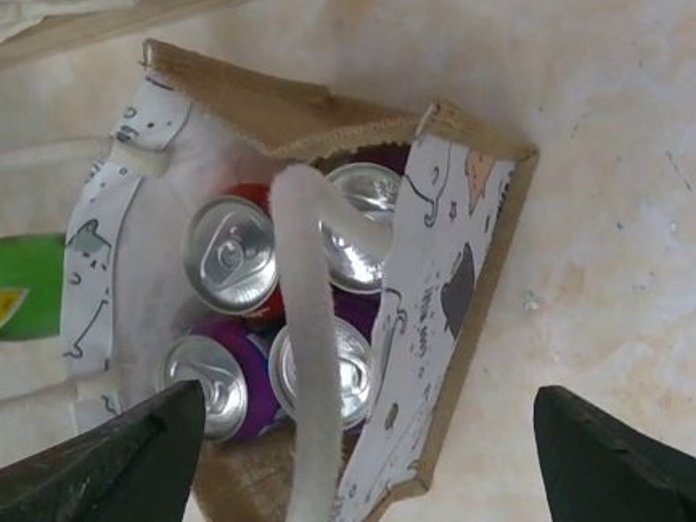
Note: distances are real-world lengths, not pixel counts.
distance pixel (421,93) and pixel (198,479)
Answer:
approximately 24.1cm
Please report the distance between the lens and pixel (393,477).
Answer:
approximately 31.5cm
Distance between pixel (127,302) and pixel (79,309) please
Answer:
approximately 2.5cm
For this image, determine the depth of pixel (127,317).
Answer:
approximately 31.8cm
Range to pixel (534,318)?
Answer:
approximately 35.1cm
